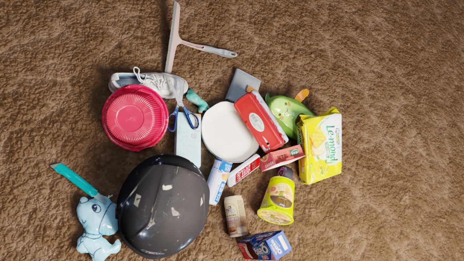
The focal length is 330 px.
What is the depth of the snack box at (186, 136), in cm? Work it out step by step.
Edge pixels: (178, 112), (199, 167)
Real size: about 18.1 cm
Size in pixels = sqrt((199 - 178)^2 + (167 - 112)^2) = 59 px
Depth = focal length * real size / size in pixels = 330 * 18.1 / 59 = 101.2 cm
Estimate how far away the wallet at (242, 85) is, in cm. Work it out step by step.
Edge pixels: (244, 71), (232, 102)
Real size: about 11.6 cm
Size in pixels = sqrt((244 - 232)^2 + (102 - 71)^2) = 33 px
Depth = focal length * real size / size in pixels = 330 * 11.6 / 33 = 116.0 cm
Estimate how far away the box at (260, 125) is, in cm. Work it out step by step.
Edge pixels: (243, 95), (278, 148)
Real size: about 20.5 cm
Size in pixels = sqrt((278 - 243)^2 + (148 - 95)^2) = 64 px
Depth = focal length * real size / size in pixels = 330 * 20.5 / 64 = 105.7 cm
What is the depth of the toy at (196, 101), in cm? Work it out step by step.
Edge pixels: (187, 90), (205, 110)
Real size: about 8.8 cm
Size in pixels = sqrt((205 - 187)^2 + (110 - 90)^2) = 27 px
Depth = focal length * real size / size in pixels = 330 * 8.8 / 27 = 107.6 cm
